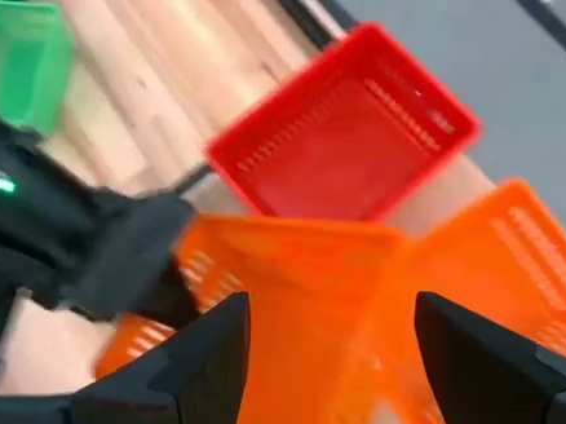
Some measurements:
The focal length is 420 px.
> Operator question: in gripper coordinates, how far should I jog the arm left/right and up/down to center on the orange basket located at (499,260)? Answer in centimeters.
right: 14.3, down: 7.5
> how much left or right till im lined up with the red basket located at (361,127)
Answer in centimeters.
right: 3.9
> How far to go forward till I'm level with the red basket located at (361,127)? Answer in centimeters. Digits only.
25.7
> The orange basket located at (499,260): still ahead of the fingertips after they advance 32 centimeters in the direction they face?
no
